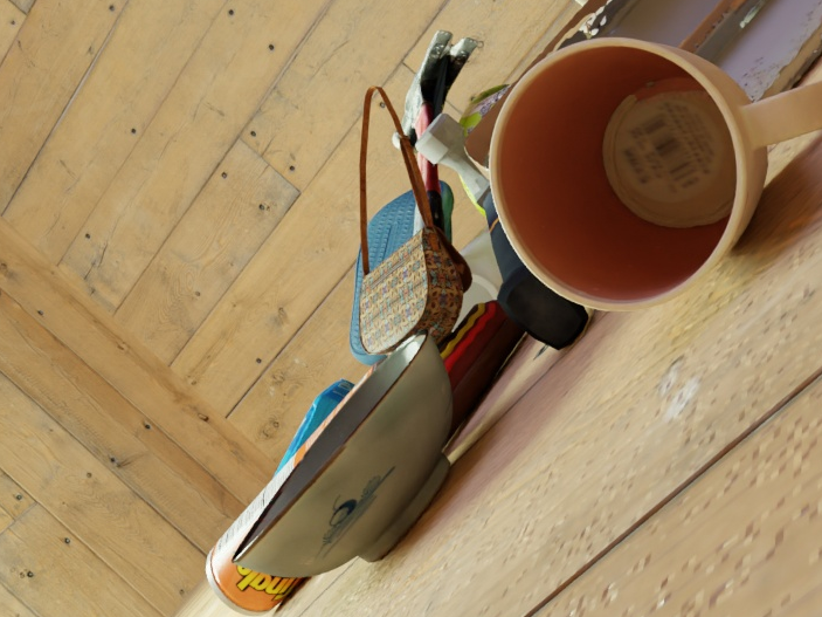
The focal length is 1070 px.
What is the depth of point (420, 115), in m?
0.833
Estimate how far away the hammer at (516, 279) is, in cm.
65.8
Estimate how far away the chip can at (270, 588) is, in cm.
72.7
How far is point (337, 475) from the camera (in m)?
0.519
